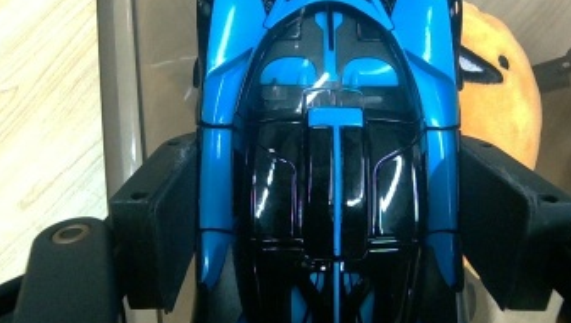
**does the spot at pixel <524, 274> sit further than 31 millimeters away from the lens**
yes

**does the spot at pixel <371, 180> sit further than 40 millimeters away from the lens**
yes

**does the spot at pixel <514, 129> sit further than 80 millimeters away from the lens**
yes

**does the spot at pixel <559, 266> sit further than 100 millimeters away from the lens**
no

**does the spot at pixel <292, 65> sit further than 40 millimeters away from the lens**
yes

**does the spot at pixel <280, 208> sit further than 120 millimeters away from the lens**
no

